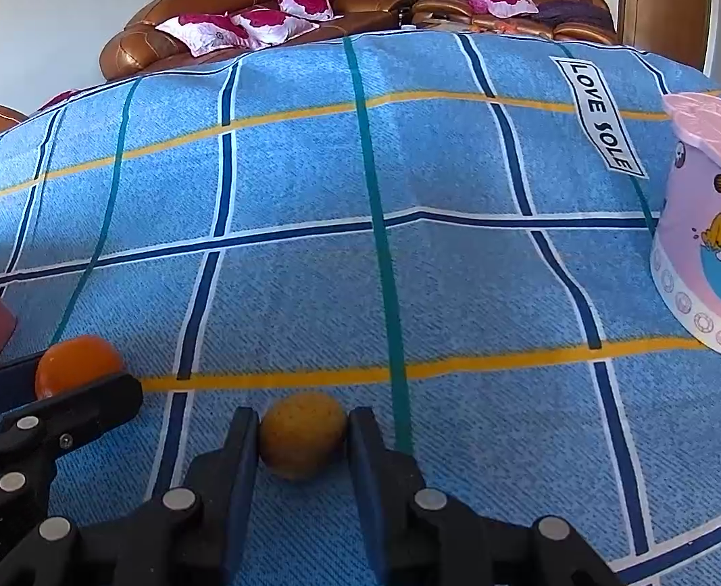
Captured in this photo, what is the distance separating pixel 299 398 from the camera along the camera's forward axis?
11.6 centimetres

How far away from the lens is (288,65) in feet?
0.762

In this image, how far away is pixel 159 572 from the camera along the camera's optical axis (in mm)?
49

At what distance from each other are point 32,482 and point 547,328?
0.553ft

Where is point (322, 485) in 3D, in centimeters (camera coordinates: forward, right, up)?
(11.4, -1.0, -5.7)

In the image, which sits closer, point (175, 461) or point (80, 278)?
point (175, 461)

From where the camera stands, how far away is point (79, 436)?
9.8 centimetres

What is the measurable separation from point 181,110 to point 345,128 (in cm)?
10.6

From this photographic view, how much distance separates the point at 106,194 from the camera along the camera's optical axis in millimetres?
220

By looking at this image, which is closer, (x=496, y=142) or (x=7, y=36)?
(x=496, y=142)

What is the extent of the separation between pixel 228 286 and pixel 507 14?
10.266ft

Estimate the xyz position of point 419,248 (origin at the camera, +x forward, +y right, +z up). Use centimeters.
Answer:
(17.7, 2.6, 1.9)

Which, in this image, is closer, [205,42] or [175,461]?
[175,461]

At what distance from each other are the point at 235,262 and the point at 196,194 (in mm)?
63

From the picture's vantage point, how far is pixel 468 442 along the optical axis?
12.0 cm

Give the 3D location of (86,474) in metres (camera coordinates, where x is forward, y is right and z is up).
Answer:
(0.115, -0.097, -0.066)

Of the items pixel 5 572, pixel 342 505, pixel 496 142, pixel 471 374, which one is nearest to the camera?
pixel 5 572

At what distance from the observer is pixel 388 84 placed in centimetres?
21.8

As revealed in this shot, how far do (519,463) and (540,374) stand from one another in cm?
3.3

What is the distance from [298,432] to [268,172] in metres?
0.154

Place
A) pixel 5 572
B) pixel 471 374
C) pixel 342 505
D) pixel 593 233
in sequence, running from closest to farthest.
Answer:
pixel 5 572, pixel 342 505, pixel 471 374, pixel 593 233

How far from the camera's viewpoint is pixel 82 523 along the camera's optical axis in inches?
4.02

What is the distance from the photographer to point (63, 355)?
0.118m
